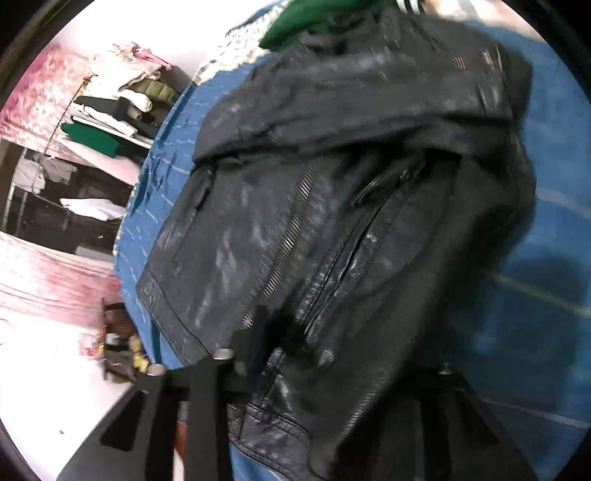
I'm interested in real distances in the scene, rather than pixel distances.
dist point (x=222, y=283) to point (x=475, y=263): 8.5 inches.
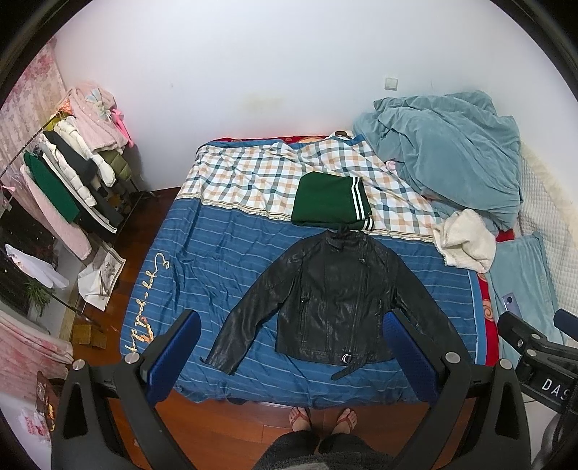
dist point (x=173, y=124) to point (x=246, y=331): 61.8 inches.
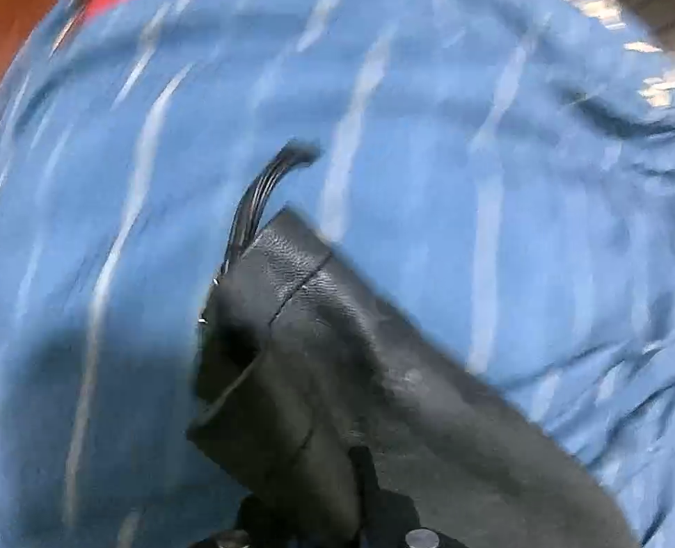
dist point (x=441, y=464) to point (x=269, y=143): 5.0 inches.
